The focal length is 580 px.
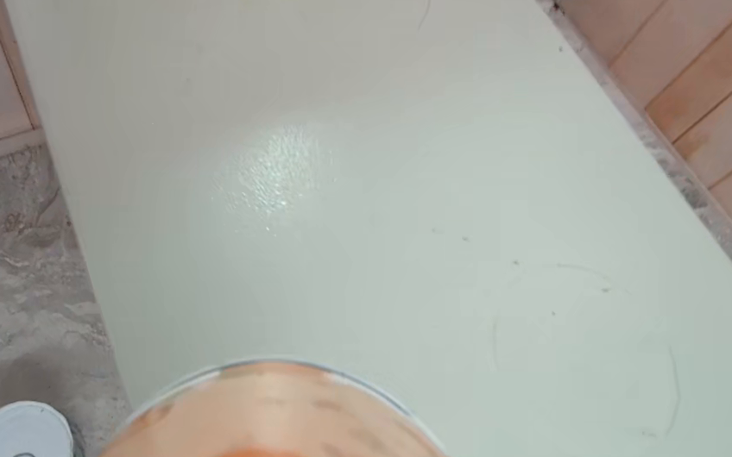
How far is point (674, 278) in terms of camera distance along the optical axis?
224 millimetres

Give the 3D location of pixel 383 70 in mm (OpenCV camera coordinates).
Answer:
(4, -57, 233)

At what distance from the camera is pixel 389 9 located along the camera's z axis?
9.76 inches

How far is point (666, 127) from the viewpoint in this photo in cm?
83.6

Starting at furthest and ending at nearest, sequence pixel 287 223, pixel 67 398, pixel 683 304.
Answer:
1. pixel 67 398
2. pixel 683 304
3. pixel 287 223

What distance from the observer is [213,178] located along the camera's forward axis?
0.636 feet

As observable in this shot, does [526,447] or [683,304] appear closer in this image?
[526,447]

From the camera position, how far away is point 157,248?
178mm

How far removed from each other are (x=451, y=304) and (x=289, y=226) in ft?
0.190

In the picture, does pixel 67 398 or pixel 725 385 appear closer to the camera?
pixel 725 385

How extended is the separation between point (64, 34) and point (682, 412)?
0.244 meters

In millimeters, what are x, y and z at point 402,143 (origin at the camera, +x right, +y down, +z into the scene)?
(11, -29, 220)

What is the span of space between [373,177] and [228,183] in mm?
52

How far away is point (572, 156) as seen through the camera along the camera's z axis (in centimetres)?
23.7

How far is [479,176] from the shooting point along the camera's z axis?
0.222 meters

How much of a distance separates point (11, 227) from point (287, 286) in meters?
0.456

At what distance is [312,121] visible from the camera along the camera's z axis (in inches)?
8.44

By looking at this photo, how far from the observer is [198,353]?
16.7cm

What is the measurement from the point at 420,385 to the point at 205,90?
4.81 inches

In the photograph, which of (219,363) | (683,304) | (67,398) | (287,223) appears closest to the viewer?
(219,363)

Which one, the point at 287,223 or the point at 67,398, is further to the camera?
the point at 67,398

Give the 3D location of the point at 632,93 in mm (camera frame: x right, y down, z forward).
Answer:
(344, -167, 860)
